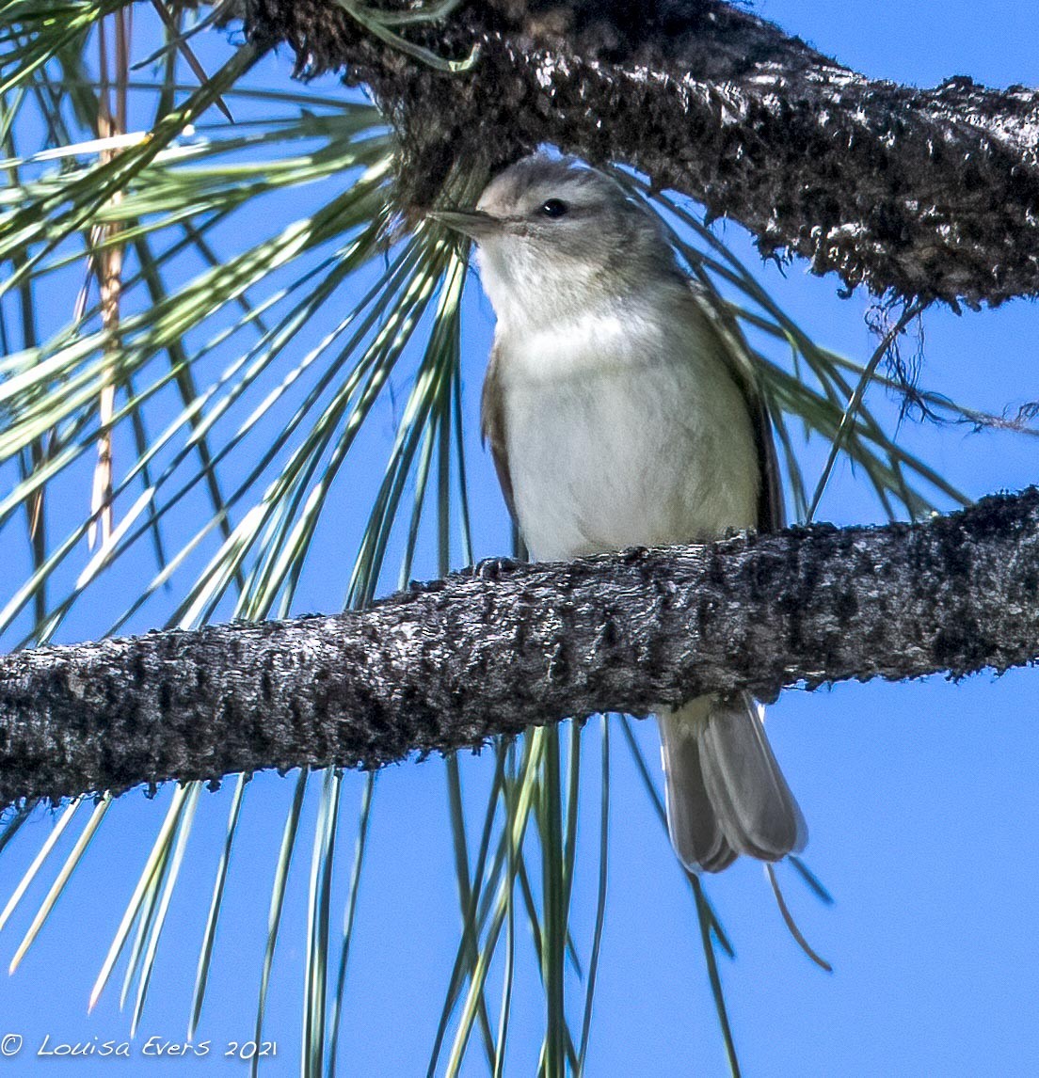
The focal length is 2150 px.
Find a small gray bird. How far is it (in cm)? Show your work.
Position in the image: (629, 445)
Edge pixels: (537, 154), (759, 855)
Span in the image = sqrt((759 - 537)**2 + (855 - 154)**2) = 735 px
Physical span ~ 11.3 cm
Depth = focal length * physical span / span in the image = 2150 * 11.3 / 735 = 33.1 cm
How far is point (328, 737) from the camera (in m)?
0.234
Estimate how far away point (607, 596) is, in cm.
23.7
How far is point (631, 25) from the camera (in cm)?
23.7
